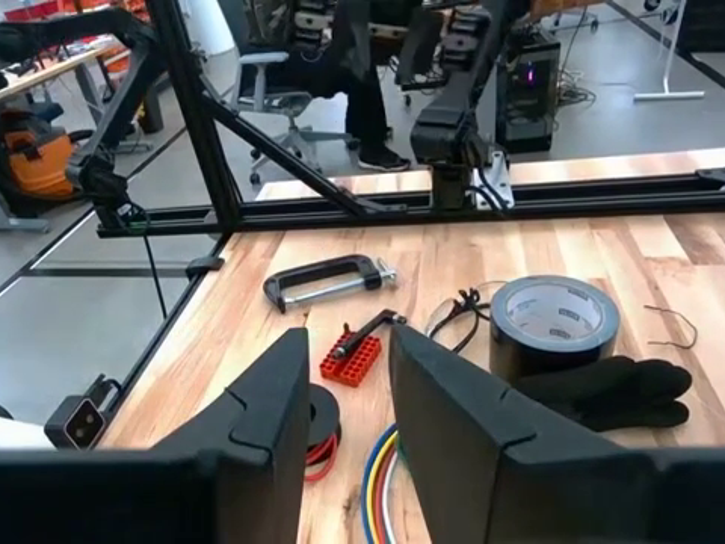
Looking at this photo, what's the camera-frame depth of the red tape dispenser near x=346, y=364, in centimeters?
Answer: approx. 52.7 centimeters
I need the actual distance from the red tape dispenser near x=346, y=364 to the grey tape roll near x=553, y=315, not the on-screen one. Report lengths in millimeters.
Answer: approx. 215 millimeters
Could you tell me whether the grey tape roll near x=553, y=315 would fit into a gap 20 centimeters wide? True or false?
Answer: true
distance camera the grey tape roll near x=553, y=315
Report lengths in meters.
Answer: approx. 0.488 meters
